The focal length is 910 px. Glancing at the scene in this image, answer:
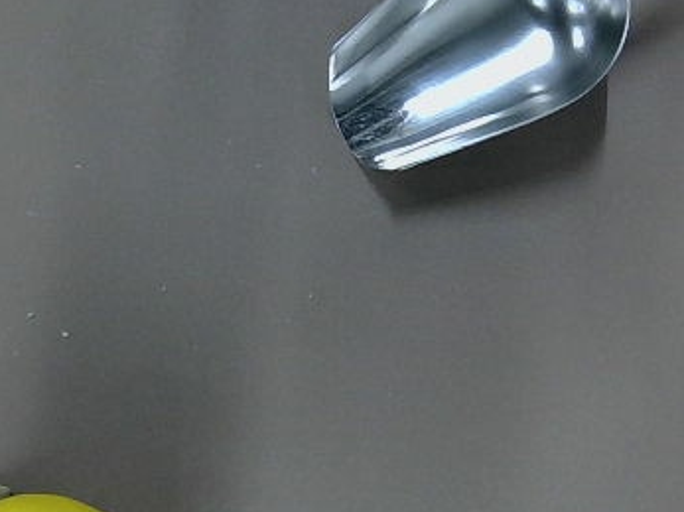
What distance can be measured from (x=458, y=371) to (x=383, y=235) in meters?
0.076

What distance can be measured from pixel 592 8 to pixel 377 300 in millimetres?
171

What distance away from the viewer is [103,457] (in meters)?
0.433

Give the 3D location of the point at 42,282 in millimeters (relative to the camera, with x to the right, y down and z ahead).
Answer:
(-144, 13, 452)

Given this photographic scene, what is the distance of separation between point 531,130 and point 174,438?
230 mm

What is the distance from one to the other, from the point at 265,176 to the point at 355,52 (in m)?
0.074

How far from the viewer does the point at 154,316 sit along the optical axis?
0.446 meters

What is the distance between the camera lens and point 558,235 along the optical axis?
0.445 m

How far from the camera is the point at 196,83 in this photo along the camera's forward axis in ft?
1.538

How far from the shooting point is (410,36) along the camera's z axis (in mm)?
441

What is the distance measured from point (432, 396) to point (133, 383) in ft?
0.470

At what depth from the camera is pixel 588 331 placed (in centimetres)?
43.5

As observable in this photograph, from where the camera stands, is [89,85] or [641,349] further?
[89,85]

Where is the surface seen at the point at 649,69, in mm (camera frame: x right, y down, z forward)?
(156, -94, 460)

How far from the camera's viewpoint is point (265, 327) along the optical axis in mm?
443

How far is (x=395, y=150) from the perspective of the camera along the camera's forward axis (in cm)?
44.0

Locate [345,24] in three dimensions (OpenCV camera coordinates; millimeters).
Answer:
(2, -117, 472)

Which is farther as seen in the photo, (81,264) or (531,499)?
(81,264)

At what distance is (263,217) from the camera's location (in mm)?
454

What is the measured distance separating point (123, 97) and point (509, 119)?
0.191 metres

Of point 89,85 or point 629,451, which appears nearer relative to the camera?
point 629,451
